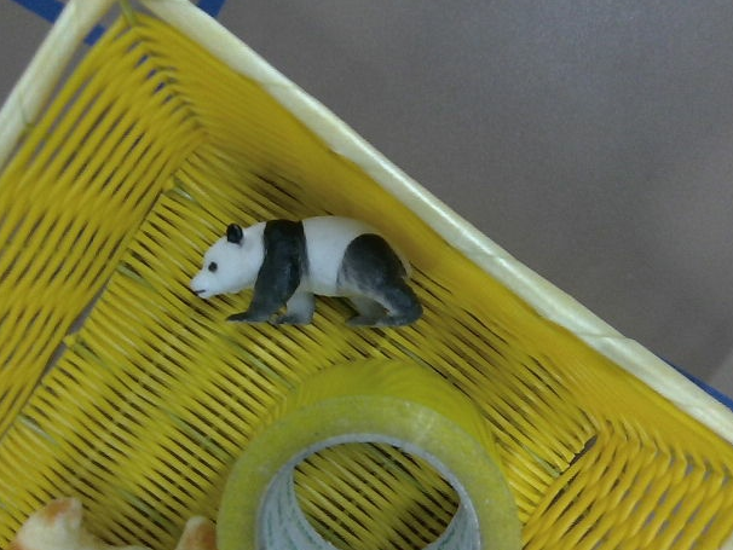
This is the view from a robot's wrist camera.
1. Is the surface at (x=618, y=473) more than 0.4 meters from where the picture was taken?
no
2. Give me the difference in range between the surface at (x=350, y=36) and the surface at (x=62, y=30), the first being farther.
about 0.057 meters
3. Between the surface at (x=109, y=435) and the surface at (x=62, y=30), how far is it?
about 0.172 meters
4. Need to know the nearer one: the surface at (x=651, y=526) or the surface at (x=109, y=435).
the surface at (x=651, y=526)
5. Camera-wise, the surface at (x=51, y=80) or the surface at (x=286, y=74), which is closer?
the surface at (x=51, y=80)
